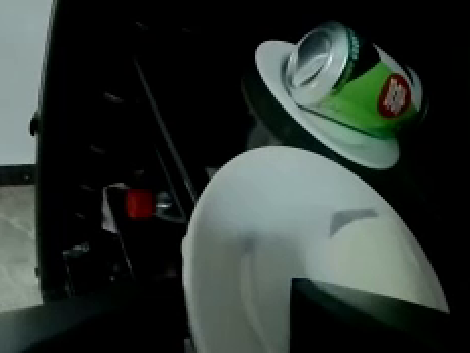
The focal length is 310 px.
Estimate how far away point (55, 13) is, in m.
0.180
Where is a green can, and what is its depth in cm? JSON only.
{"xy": [343, 78], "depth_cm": 19.4}
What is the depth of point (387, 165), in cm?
22.3
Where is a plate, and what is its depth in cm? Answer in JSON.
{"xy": [377, 153], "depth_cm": 22.4}
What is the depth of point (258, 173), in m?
0.134
